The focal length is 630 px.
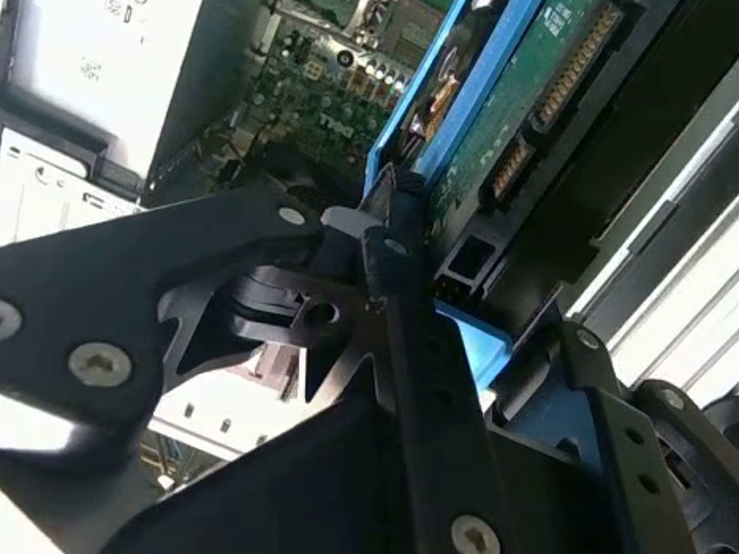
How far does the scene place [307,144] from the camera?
465 millimetres

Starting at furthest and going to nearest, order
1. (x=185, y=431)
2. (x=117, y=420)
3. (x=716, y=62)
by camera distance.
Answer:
(x=185, y=431) > (x=716, y=62) > (x=117, y=420)

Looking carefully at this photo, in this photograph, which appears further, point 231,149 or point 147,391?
point 231,149

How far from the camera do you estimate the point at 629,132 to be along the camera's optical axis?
0.10 metres

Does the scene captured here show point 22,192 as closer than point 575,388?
No

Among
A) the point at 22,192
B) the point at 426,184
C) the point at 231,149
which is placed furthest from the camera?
the point at 22,192

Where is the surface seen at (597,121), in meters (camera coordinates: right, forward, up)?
(0.039, 0.104, 0.026)

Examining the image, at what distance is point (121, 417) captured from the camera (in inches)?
2.61

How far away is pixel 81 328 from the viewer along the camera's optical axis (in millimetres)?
73

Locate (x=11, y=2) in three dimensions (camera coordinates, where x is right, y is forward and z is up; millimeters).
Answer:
(-165, 298, 127)

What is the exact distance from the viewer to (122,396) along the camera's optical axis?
6.8cm

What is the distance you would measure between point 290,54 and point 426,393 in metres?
0.39

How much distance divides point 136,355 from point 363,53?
386 mm

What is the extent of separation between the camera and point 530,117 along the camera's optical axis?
10.8 cm

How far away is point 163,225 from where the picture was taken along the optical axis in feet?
0.31

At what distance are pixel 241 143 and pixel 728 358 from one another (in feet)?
1.46

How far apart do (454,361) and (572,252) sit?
4.1 cm

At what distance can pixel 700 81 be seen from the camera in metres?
0.10

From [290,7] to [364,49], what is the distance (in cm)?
5.5

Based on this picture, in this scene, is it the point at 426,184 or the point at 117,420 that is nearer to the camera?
the point at 117,420

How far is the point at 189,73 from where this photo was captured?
32.3 cm

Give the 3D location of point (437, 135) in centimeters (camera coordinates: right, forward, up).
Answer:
(1.7, 15.2, 3.4)
